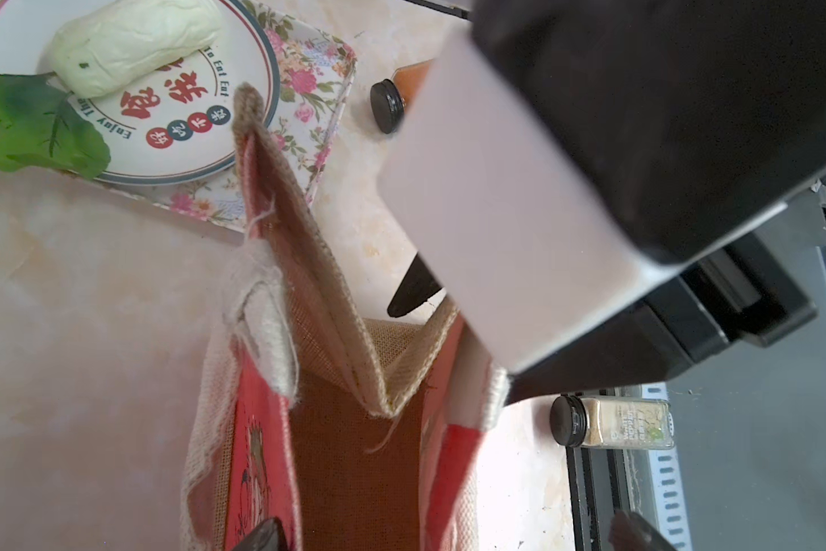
> For someone standing behind the camera and looking the same way, is the plate at pixel (164, 122) to their right or left?
Left.
> With 12 o'clock as straight ahead, which is closer to the direction of the plate at pixel (164, 122) for a viewer at the camera looking where it looks: 9 o'clock or 3 o'clock?
9 o'clock.
